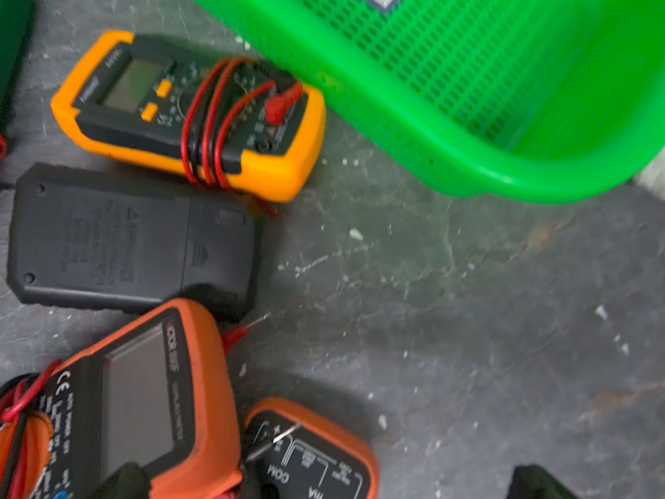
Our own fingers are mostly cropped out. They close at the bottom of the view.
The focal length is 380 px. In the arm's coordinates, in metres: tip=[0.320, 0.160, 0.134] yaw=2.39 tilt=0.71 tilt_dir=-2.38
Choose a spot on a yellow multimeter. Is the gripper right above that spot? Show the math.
Yellow multimeter: pixel (186, 108)
Spot straight below the gripper: (329, 422)
Offset right in the image: about -0.077 m
Offset up in the image: about 0.147 m
Image right, in the arm's axes = (cos(yaw), sin(yaw)) = (cos(2.39), sin(2.39)) = (-0.731, 0.683)
Image up, in the arm's axes = (-sin(yaw), cos(yaw)) = (-0.683, -0.731)
Move = offset right * image right + offset up * image up = -0.077 * (-0.731, 0.683) + 0.147 * (-0.683, -0.731) = (-0.044, -0.160) m
Target = tip + move = (0.320, 0.160) + (-0.044, -0.160) = (0.276, 0.000) m
Length of the move = sqrt((-0.044)^2 + (-0.160)^2) = 0.166 m
Lined up (within 0.02 m)? 0.166 >= 0.02, so no
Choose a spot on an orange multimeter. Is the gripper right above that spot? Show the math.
Orange multimeter: pixel (144, 412)
Spot straight below the gripper: (329, 422)
Offset right in the image: about -0.076 m
Offset up in the image: about 0.010 m
Image right, in the arm's axes = (cos(yaw), sin(yaw)) = (cos(2.39), sin(2.39)) = (-0.731, 0.683)
Image up, in the arm's axes = (-sin(yaw), cos(yaw)) = (-0.683, -0.731)
Move = offset right * image right + offset up * image up = -0.076 * (-0.731, 0.683) + 0.010 * (-0.683, -0.731) = (0.049, -0.059) m
Target = tip + move = (0.320, 0.160) + (0.049, -0.059) = (0.369, 0.101) m
Length of the move = sqrt(0.049^2 + (-0.059)^2) = 0.077 m
Lined up (within 0.02 m)? 0.077 >= 0.02, so no
